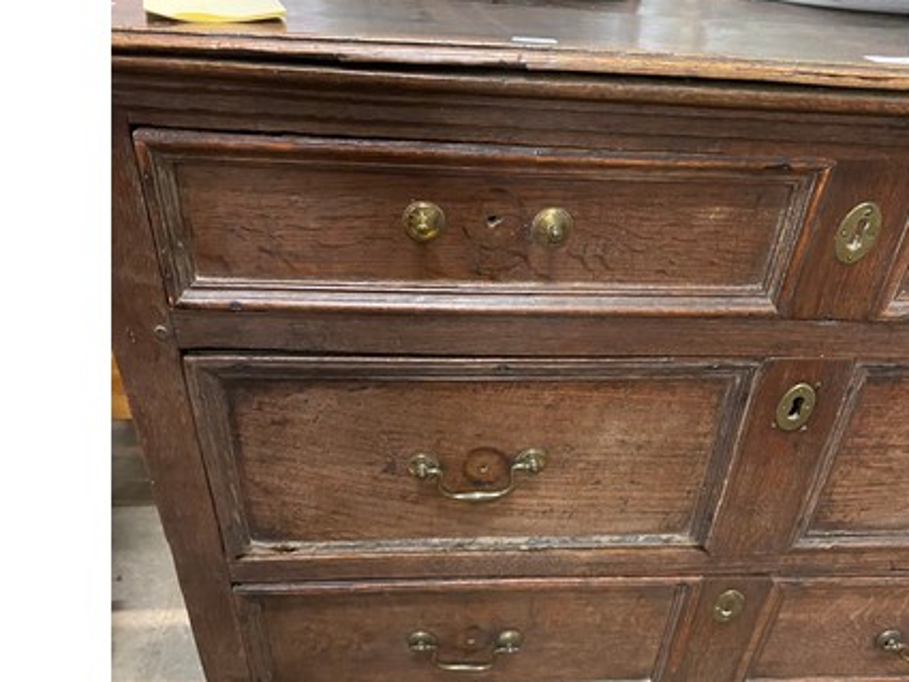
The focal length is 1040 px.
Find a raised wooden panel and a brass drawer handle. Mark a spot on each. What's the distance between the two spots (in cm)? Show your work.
Raised wooden panel: pixel (482, 208), depth ~ 68.1 cm
Brass drawer handle: pixel (480, 471), depth ~ 80.8 cm
Offset in the image plane ~ 17.1 cm
Depth offset = 80.8 - 68.1 = 12.7 cm
Total distance = sqrt(offset in the image plane**2 + depth offset**2) = sqrt(17.1**2 + 12.7**2) = 21.3 cm
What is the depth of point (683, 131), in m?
0.66
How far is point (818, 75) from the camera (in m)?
0.65
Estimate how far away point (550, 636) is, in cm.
93.1
